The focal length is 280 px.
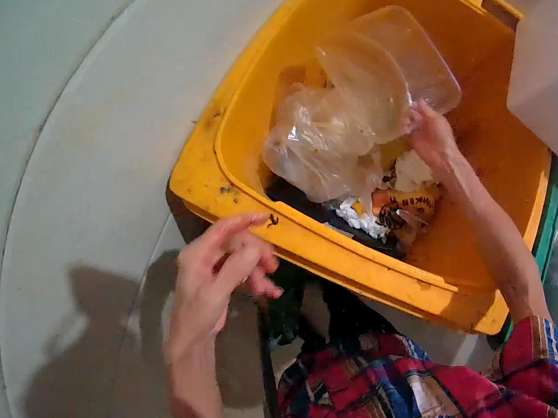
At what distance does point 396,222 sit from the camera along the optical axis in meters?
0.764

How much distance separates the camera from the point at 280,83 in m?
0.521

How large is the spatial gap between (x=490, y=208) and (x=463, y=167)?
2.88 inches

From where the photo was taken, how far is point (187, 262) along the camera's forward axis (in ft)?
0.746

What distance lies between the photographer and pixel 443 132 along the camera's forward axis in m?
0.353

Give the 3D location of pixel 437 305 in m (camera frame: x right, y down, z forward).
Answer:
(0.220, 0.138, 0.331)

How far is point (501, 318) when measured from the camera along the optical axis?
31.3 centimetres

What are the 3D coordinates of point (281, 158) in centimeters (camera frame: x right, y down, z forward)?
(0.4, -11.2, 60.8)

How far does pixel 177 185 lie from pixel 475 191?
1.382 feet

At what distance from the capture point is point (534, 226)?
0.321 m

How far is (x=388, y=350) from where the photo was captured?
1.389ft

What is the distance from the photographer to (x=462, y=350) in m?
1.110

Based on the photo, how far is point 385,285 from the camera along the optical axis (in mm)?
341

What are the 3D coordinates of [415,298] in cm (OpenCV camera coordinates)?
(18.3, 12.4, 33.4)
